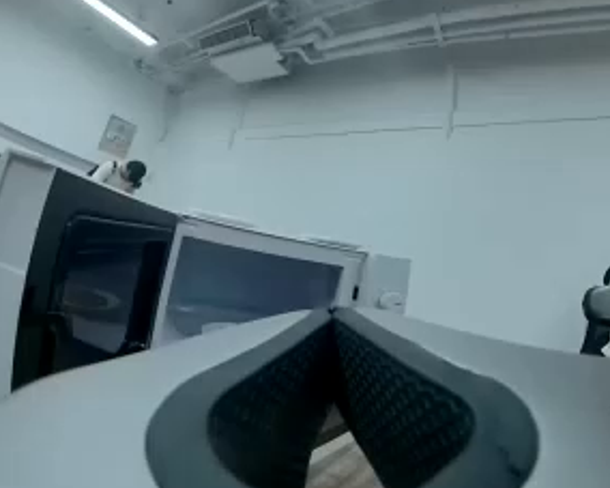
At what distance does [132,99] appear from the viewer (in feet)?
13.900

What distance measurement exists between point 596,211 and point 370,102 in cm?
204.1

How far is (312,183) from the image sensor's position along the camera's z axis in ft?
9.703

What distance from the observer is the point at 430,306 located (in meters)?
2.208

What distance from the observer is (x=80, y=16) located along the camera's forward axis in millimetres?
3103

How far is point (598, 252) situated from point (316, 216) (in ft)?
7.030

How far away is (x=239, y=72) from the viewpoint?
131.60 inches

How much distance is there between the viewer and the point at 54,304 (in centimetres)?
18.1

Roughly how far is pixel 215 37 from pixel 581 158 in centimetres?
358.1

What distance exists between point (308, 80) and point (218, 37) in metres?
1.107

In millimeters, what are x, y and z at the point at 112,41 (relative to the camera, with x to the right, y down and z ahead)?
(-2773, -2580, 3599)

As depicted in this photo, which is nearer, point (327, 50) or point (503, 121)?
point (503, 121)

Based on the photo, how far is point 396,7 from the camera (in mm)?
2285

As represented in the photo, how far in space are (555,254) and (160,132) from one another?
17.146 feet

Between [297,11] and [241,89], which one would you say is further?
[241,89]

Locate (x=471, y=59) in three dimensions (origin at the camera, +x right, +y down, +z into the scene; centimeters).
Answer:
(141.8, -149.7, 220.8)

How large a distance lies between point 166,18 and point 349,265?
13.987 feet

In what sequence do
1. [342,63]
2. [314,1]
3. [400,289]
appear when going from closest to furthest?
[400,289] < [314,1] < [342,63]

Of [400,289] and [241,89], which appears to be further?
[241,89]

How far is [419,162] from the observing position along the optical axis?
239.3 cm

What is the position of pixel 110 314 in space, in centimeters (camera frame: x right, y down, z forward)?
(-19.5, 8.0, 32.2)

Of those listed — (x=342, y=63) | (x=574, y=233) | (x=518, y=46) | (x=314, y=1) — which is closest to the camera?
(x=574, y=233)

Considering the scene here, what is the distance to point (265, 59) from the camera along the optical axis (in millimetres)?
2994
